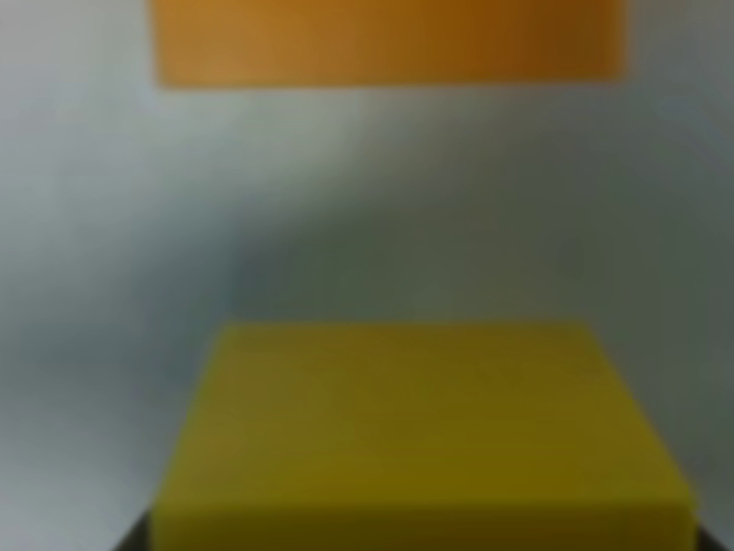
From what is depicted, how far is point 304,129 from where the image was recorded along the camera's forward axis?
0.146 meters

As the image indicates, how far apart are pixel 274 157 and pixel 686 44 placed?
0.187 ft

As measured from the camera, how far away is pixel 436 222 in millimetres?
148

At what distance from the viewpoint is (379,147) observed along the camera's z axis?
0.146 meters

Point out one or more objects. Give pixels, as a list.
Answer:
- loose yellow block [424, 504]

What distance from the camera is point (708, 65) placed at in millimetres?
142

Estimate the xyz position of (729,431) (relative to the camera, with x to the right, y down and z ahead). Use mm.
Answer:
(52, 22, 154)

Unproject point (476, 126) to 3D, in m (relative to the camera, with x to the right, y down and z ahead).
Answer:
(0.015, -0.020, 0.145)

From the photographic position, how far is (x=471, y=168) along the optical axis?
146mm

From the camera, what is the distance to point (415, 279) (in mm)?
151

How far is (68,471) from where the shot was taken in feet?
0.525

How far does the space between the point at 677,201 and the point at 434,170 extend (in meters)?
0.033

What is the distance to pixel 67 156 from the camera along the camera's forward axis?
14.8cm
